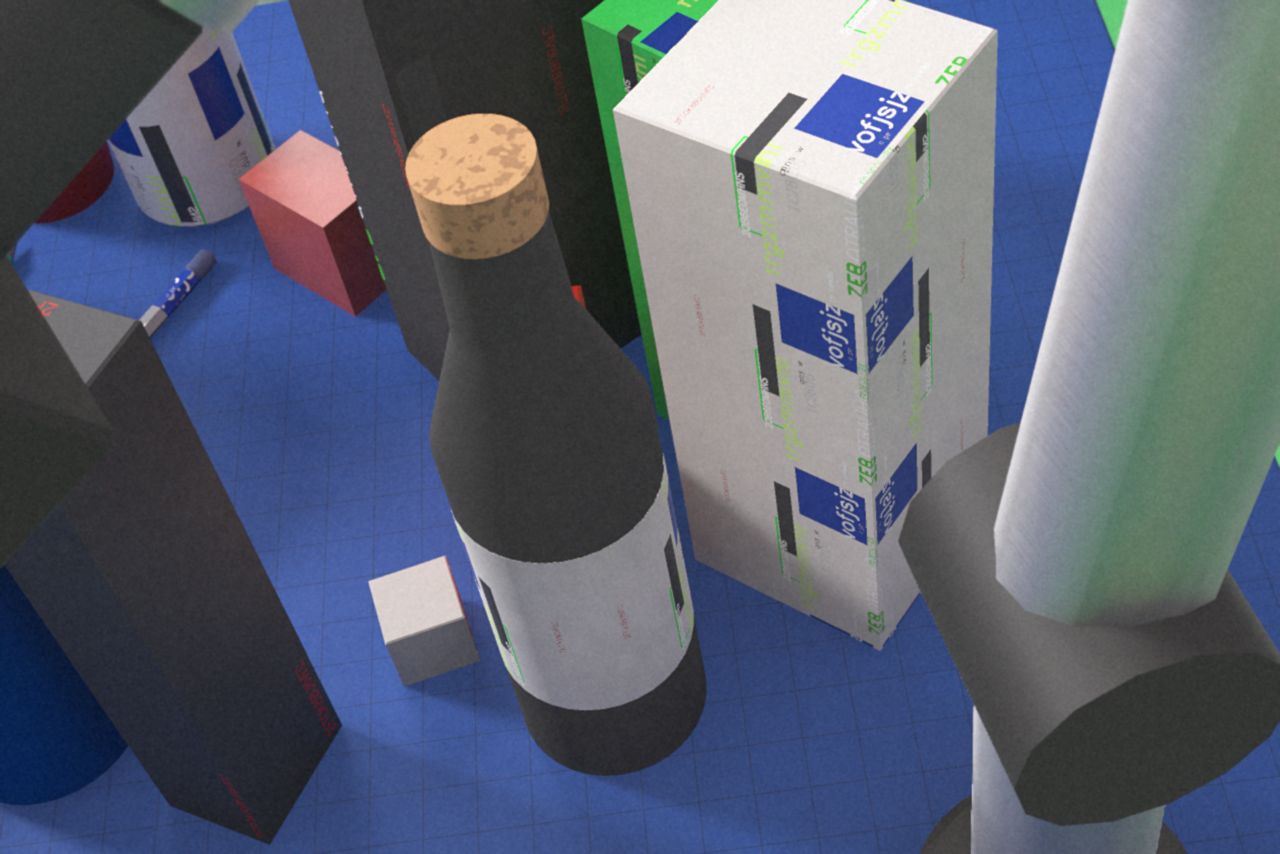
Of the box near x=173, y=599 and the block near x=314, y=222, the one nearer the lens is the box.
The distance from the spot at x=778, y=371 to the box near x=173, y=599 is seventeen centimetres.
The estimated depth of the spot at x=778, y=371 from the camera is fifty-one centimetres.
As for the spot at x=980, y=790 and the spot at x=677, y=31, the farther away is the spot at x=677, y=31.
The image puts the spot at x=795, y=292 at a depth of forty-eight centimetres.
From the viewpoint of this photo, the spot at x=39, y=226 is seventy-seven centimetres away.
From the block near x=314, y=222 to the spot at x=981, y=437 it is twenty-six centimetres.
From the viewpoint of this photo, the spot at x=775, y=37 is forty-eight centimetres away.
